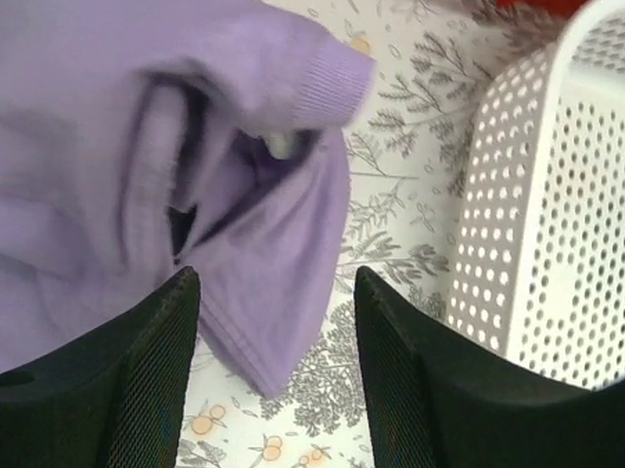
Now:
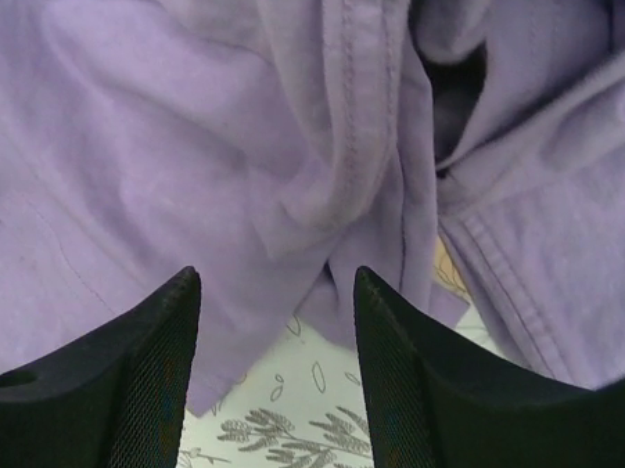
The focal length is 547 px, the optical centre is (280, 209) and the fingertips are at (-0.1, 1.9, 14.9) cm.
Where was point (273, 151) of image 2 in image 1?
[65, 265]
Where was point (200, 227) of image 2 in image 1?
out of view
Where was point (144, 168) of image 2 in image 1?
out of view
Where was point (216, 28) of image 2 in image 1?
[17, 188]
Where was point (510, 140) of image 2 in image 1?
[214, 239]
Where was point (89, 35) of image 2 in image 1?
out of view
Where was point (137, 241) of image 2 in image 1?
out of view
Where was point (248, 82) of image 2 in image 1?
[41, 221]
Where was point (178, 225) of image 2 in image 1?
out of view
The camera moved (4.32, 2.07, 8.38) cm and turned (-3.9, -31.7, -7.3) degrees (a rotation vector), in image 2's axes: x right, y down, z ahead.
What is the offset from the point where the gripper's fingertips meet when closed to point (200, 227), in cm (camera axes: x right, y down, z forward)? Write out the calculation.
Same point in image 1: out of view, so can't triangulate
Estimated depth ≈ 19.4 cm
Right of the camera = (x - centre x) · depth / focal length = (200 - 280) · 19.4 / 547 = -2.8 cm
Down from the camera = (y - centre y) · depth / focal length = (227 - 209) · 19.4 / 547 = 0.6 cm
From the fingertips = (right, down, depth) - fingertips = (-2.8, 0.6, 19.4) - (-0.1, 1.9, 14.9) = (-2.7, -1.3, 4.5) cm
Is that point where the fingertips would close? no
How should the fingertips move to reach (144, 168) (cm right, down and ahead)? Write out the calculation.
Same point in image 1: out of view, so can't triangulate
Estimated depth ≈ 19.0 cm
Right of the camera = (x - centre x) · depth / focal length = (144 - 280) · 19.0 / 547 = -4.7 cm
Down from the camera = (y - centre y) · depth / focal length = (168 - 209) · 19.0 / 547 = -1.4 cm
From the fingertips = (right, down, depth) - fingertips = (-4.7, -1.4, 19.0) - (-0.1, 1.9, 14.9) = (-4.6, -3.3, 4.1) cm
Is that point where the fingertips would close? no
